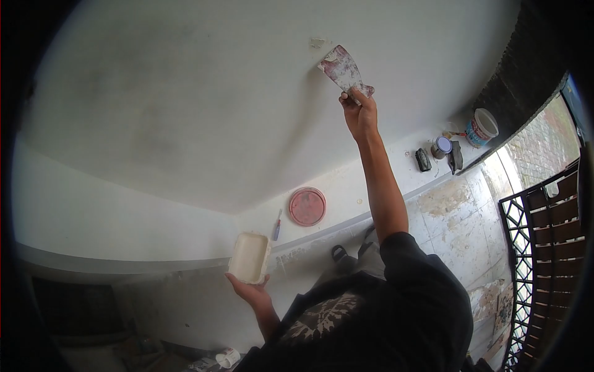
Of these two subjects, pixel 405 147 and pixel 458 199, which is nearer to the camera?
pixel 405 147

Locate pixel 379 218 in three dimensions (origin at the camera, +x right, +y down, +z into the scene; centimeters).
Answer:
(16.9, 6.1, 38.5)

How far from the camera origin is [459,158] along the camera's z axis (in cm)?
77.1

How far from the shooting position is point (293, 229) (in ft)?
3.032

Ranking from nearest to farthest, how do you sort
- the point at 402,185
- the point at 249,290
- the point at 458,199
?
the point at 249,290
the point at 402,185
the point at 458,199

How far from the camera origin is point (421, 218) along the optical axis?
1274 millimetres

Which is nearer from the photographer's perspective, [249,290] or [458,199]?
[249,290]

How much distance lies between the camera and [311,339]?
8.39 inches

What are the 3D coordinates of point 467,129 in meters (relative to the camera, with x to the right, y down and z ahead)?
(0.986, -0.365, 0.766)

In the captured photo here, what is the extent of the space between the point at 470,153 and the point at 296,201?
1057 mm

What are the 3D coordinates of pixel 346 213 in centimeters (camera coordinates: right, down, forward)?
(21.4, 11.2, 89.6)

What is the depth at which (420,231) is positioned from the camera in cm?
124.9

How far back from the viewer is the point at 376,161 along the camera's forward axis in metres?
0.374

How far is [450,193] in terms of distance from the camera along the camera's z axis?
125.1 cm

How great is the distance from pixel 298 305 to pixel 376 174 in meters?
0.357

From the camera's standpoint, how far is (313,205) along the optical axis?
0.915 metres

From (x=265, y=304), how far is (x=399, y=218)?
36.2 cm

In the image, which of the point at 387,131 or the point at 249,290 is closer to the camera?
the point at 249,290

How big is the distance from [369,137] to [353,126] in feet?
0.158

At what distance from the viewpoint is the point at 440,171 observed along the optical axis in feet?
2.698

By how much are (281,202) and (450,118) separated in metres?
1.128

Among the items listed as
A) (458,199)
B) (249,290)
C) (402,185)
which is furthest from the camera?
(458,199)

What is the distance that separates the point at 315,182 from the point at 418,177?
550mm
